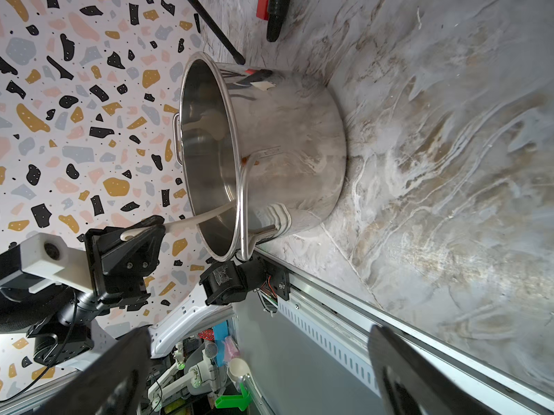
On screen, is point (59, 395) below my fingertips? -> yes
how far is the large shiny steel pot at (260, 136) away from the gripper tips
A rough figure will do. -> 19 centimeters
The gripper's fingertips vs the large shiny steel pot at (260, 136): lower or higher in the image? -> lower
